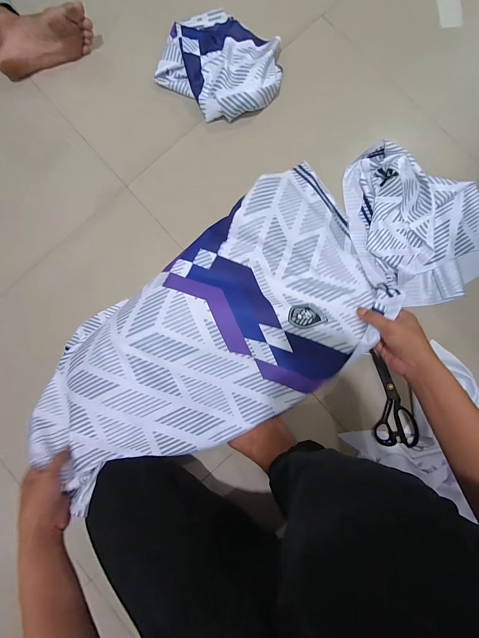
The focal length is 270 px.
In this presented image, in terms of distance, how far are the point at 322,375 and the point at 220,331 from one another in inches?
8.28

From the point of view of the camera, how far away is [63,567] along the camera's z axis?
383 millimetres

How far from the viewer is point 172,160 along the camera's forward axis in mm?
617

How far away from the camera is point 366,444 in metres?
0.553

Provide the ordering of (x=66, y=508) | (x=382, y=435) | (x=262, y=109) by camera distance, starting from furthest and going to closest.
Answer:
(x=262, y=109) → (x=382, y=435) → (x=66, y=508)

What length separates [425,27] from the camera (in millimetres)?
606

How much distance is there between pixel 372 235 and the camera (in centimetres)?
57.1

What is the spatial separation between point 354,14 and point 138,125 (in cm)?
56.5

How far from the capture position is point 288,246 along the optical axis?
1.786 ft

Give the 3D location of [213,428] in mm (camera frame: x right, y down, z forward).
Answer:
(-50, 209, 519)

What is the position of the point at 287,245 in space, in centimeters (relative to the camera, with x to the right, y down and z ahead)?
(9.6, -14.8, 54.5)

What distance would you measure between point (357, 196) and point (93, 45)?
70.9 cm

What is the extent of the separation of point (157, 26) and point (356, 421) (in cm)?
103.0

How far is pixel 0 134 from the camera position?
0.876 meters

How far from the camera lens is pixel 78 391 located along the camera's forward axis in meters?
0.502

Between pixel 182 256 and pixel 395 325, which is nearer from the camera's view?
pixel 395 325

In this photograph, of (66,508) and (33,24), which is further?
(33,24)

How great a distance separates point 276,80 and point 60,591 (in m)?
0.963

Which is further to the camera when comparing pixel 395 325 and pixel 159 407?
pixel 159 407

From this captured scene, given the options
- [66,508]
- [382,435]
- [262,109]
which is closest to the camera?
[66,508]

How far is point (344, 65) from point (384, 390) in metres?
0.749

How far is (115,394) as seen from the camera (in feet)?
1.616

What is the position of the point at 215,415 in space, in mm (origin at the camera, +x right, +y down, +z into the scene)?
(-46, 187, 526)
